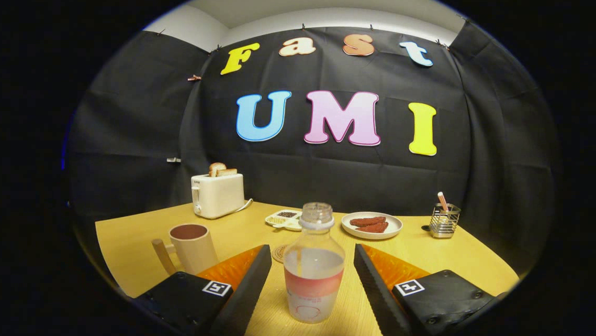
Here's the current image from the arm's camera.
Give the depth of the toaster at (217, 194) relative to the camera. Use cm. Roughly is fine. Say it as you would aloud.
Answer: Fifty-six centimetres.
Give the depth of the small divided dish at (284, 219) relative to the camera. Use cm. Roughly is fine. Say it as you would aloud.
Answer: Fifty-four centimetres.
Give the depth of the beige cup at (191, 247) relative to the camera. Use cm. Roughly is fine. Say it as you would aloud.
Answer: Twenty-one centimetres.
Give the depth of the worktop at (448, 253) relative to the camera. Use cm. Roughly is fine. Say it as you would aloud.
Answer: Twenty-four centimetres.
